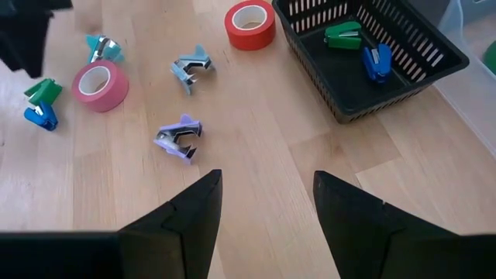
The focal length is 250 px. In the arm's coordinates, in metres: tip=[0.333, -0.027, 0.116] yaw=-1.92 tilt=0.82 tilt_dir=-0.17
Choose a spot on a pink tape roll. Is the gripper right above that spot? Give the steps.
Pink tape roll: at (101, 84)
Where the gripper would land: (285, 221)
Gap right in the picture ≈ -0.220 m
Gap up in the picture ≈ 0.166 m
Picture right, in the arm's axes = (cos(yaw), sin(yaw)) = (cos(-1.92), sin(-1.92)) = (-0.342, -0.940)
Picture up, in the arm's axes = (-sin(yaw), cos(yaw)) = (0.940, -0.342)
Move = gap right * picture right + gap up * picture up = -0.220 * (-0.342, -0.940) + 0.166 * (0.940, -0.342) = (0.231, 0.150) m
New position = tip + move = (0.333, -0.027) + (0.231, 0.150) = (0.564, 0.123) m
Length of the move = sqrt(0.231^2 + 0.150^2) = 0.275 m
Lined up (within 0.02 m)? 0.275 >= 0.02, so no
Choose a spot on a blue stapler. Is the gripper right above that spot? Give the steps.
Blue stapler: at (377, 59)
Where the gripper would land: (285, 221)
Gap right in the picture ≈ 0.105 m
Gap up in the picture ≈ 0.158 m
Picture right, in the arm's axes = (cos(yaw), sin(yaw)) = (cos(-1.92), sin(-1.92)) = (-0.342, -0.940)
Picture up, in the arm's axes = (-sin(yaw), cos(yaw)) = (0.940, -0.342)
Move = gap right * picture right + gap up * picture up = 0.105 * (-0.342, -0.940) + 0.158 * (0.940, -0.342) = (0.113, -0.153) m
New position = tip + move = (0.333, -0.027) + (0.113, -0.153) = (0.446, -0.180) m
Length of the move = sqrt(0.113^2 + (-0.153)^2) = 0.190 m
Lined up (within 0.02 m)? 0.190 >= 0.02, so no
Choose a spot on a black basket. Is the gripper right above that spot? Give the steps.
Black basket: at (428, 58)
Where the gripper would land: (285, 221)
Gap right in the picture ≈ 0.140 m
Gap up in the picture ≈ 0.137 m
Picture right, in the arm's axes = (cos(yaw), sin(yaw)) = (cos(-1.92), sin(-1.92)) = (-0.342, -0.940)
Picture up, in the arm's axes = (-sin(yaw), cos(yaw)) = (0.940, -0.342)
Move = gap right * picture right + gap up * picture up = 0.140 * (-0.342, -0.940) + 0.137 * (0.940, -0.342) = (0.081, -0.178) m
New position = tip + move = (0.333, -0.027) + (0.081, -0.178) = (0.414, -0.205) m
Length of the move = sqrt(0.081^2 + (-0.178)^2) = 0.196 m
Lined up (within 0.02 m)? 0.196 >= 0.02, so no
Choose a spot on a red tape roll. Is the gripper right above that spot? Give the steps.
Red tape roll: at (252, 12)
Where the gripper would land: (285, 221)
Gap right in the picture ≈ -0.027 m
Gap up in the picture ≈ 0.251 m
Picture right, in the arm's axes = (cos(yaw), sin(yaw)) = (cos(-1.92), sin(-1.92)) = (-0.342, -0.940)
Picture up, in the arm's axes = (-sin(yaw), cos(yaw)) = (0.940, -0.342)
Move = gap right * picture right + gap up * picture up = -0.027 * (-0.342, -0.940) + 0.251 * (0.940, -0.342) = (0.245, -0.060) m
New position = tip + move = (0.333, -0.027) + (0.245, -0.060) = (0.578, -0.087) m
Length of the move = sqrt(0.245^2 + (-0.060)^2) = 0.252 m
Lined up (within 0.02 m)? 0.252 >= 0.02, so no
